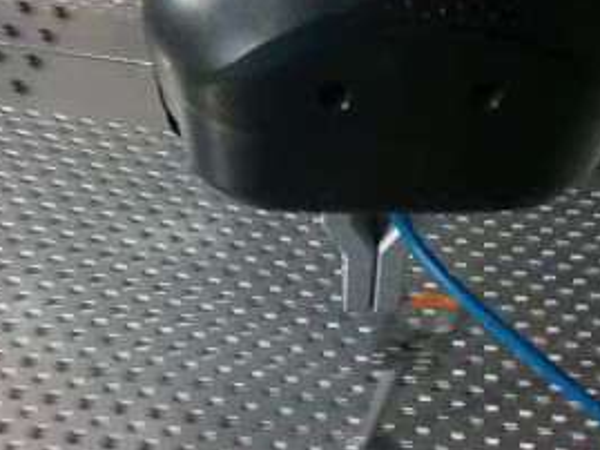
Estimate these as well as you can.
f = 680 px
In this photo, does the small orange-tabbed fork clip @ [429, 304] lie less than 70cm from the point the shot was taken from? Reply YES or NO. YES
Compute the depth of the point at [297, 328] in camera coordinates. approximately 41.8cm
What's the range from the camera to the point at [186, 442]? approximately 37.3cm
Please verify whether the lens is less than 91cm from the point at [538, 426]. Reply YES or NO. YES
